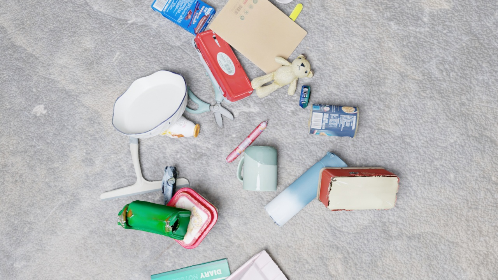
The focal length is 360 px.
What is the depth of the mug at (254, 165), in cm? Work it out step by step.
Endpoints: (257, 145), (257, 191)
True size ≈ 11.2 cm
Apparent size = 191 - 145 = 46 px
Depth = focal length × true size / apparent size = 360 × 11.2 / 46 = 87.7 cm
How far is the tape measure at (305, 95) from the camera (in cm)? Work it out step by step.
Endpoints: (306, 85), (303, 108)
True size ≈ 5.7 cm
Apparent size = √((306 - 303)² + (108 - 85)²) = 23 px
Depth = focal length × true size / apparent size = 360 × 5.7 / 23 = 89.2 cm
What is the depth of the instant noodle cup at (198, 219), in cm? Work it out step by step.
Endpoints: (207, 200), (176, 241)
True size ≈ 12.5 cm
Apparent size = √((207 - 176)² + (241 - 200)²) = 51 px
Depth = focal length × true size / apparent size = 360 × 12.5 / 51 = 88.2 cm
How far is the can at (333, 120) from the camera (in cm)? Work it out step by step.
Endpoints: (309, 118), (358, 122)
True size ≈ 11.7 cm
Apparent size = √((358 - 309)² + (122 - 118)²) = 49 px
Depth = focal length × true size / apparent size = 360 × 11.7 / 49 = 86.0 cm
